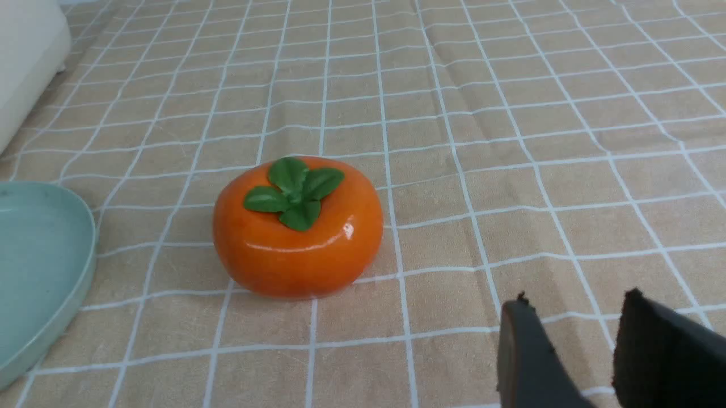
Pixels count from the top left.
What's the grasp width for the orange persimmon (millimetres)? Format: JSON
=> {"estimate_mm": 86}
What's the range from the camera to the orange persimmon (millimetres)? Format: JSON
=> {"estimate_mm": 242}
